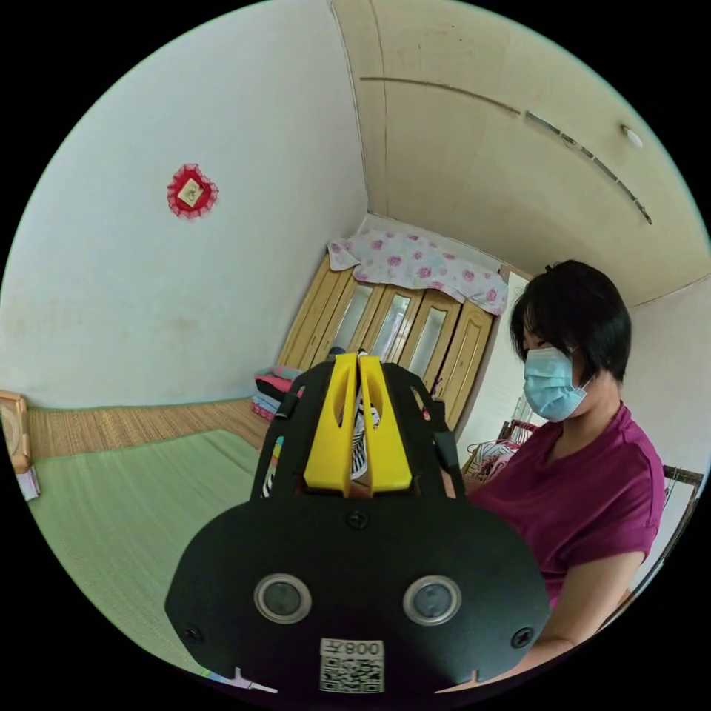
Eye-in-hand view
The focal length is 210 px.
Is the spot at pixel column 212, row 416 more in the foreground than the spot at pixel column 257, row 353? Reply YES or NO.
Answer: YES
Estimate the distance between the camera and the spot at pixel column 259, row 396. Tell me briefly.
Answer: I'd estimate 2.26 metres.
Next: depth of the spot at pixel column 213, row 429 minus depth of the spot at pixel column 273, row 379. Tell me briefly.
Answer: Approximately -0.72 metres.
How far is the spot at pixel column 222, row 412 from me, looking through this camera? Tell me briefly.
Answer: 1.92 metres, roughly.
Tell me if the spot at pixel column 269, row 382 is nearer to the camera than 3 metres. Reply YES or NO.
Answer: YES
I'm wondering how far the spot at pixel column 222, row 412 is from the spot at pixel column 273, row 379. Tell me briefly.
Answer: Looks like 0.69 metres.
